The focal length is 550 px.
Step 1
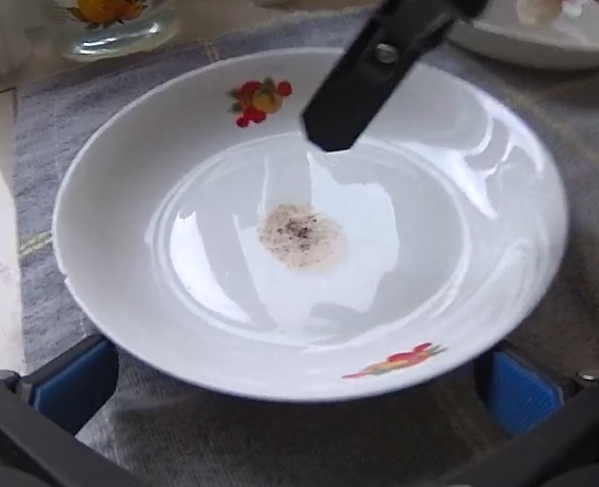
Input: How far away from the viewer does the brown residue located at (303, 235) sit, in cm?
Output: 18.1 cm
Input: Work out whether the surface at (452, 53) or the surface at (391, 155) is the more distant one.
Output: the surface at (452, 53)
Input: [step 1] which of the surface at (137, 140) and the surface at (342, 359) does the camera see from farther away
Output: the surface at (137, 140)
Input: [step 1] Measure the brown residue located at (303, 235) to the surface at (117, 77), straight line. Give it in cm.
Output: 18.7 cm
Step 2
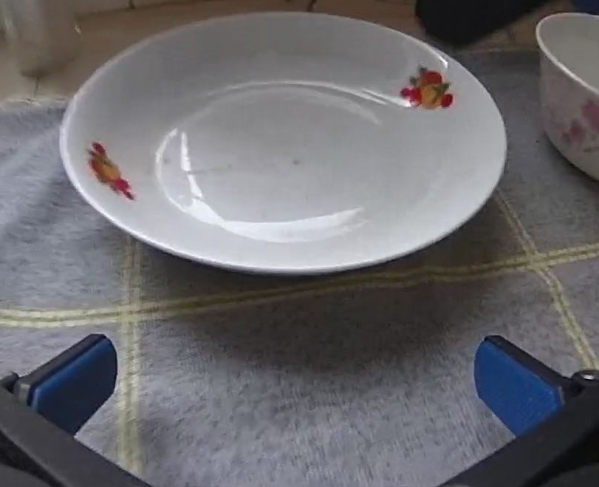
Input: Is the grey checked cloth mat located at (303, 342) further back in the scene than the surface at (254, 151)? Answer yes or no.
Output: no
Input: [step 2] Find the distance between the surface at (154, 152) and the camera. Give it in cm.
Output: 23.1 cm
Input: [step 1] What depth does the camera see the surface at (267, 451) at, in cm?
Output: 14.7 cm
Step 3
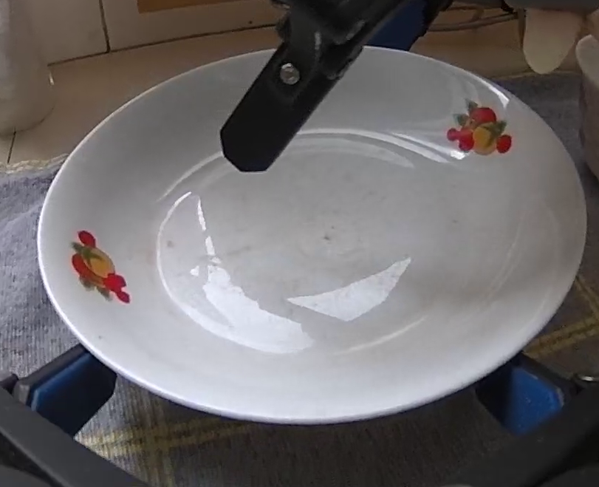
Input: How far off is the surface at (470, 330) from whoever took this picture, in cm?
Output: 14.0 cm
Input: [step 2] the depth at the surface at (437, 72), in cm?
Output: 24.7 cm
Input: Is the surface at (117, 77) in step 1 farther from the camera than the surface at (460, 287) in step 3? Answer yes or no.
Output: yes
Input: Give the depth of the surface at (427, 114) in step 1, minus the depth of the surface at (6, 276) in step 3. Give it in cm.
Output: 2.8 cm
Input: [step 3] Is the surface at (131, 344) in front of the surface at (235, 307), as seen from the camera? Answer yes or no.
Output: yes
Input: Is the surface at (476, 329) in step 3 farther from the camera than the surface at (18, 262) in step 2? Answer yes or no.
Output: no
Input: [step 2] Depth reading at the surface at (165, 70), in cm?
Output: 25.3 cm
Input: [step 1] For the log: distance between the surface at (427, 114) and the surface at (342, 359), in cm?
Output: 10.9 cm
